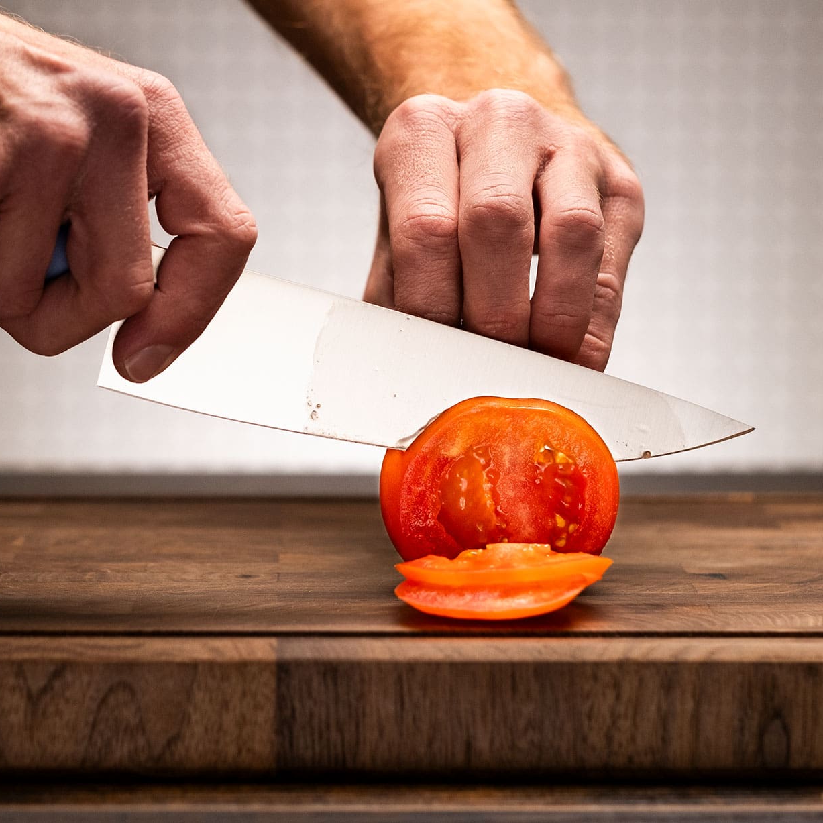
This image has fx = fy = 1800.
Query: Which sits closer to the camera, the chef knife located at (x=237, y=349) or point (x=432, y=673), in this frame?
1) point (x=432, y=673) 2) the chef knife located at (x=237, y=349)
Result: 1
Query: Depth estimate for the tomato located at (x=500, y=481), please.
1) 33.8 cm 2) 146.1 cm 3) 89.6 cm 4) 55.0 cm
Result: 4
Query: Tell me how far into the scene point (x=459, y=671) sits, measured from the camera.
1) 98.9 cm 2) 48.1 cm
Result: 2
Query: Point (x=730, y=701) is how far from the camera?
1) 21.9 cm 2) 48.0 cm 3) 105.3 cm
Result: 2
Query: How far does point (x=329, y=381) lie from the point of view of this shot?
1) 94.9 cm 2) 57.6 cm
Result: 2
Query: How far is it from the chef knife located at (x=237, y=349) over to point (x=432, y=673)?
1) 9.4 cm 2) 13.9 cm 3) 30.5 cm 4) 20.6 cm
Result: 2
